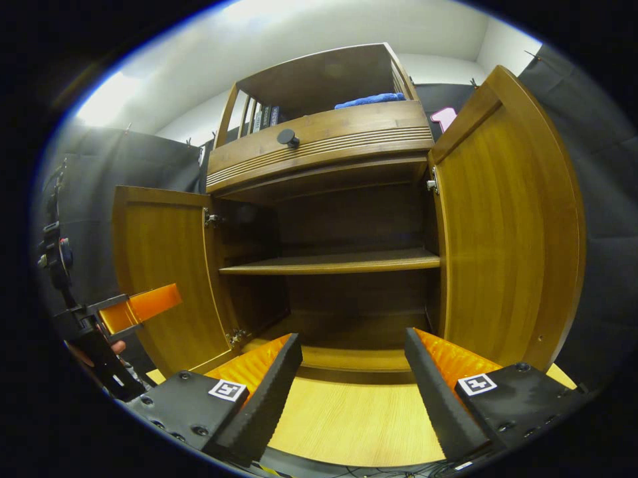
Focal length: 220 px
<question>If you measured straight from the spot at pixel (381, 364) to the spot at pixel (206, 365) with a ruler, what would you get (inches)?</question>
<answer>6.0 in</answer>
<question>If you measured straight from the spot at pixel (326, 141) to the spot at pixel (309, 192) with a ruler, what would you get (inches)?</question>
<answer>3.7 in</answer>
<question>If you measured straight from the spot at pixel (331, 224) to the spot at pixel (333, 331) with a ruler, what would you get (inches)?</question>
<answer>5.9 in</answer>
<question>Need depth of the spot at pixel (167, 234) from the camera. (Unit: inches)</question>
<answer>5.4 in</answer>
